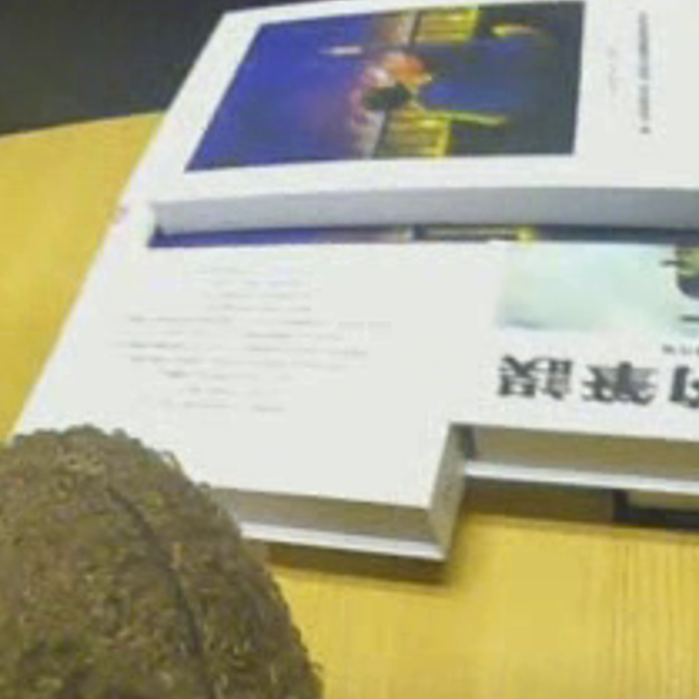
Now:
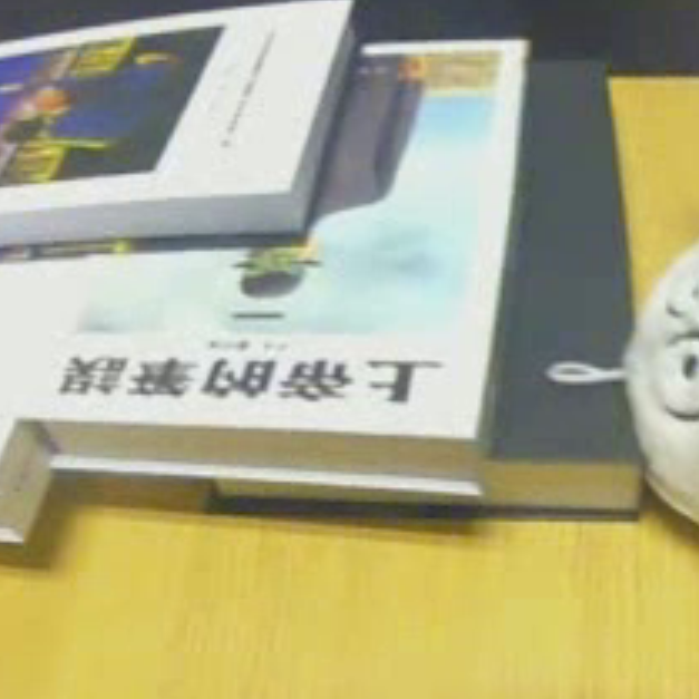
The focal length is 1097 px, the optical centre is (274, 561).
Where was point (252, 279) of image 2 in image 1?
[688, 279]
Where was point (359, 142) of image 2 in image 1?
out of view
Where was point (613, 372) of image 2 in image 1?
out of view
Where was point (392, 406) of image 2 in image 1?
out of view
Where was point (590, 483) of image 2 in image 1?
out of view
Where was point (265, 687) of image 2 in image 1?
out of view
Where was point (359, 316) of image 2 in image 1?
out of view
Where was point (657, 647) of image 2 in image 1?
out of view
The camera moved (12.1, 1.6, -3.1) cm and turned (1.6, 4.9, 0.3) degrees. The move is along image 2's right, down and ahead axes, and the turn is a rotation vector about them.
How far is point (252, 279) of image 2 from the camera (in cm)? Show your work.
Same point in image 1: (688, 279)
Lens distortion: too large to triangulate
Depth by eye ≈ 39.9 cm
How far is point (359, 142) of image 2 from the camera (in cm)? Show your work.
Same point in image 1: out of view, so can't triangulate
Depth by eye ≈ 43.5 cm
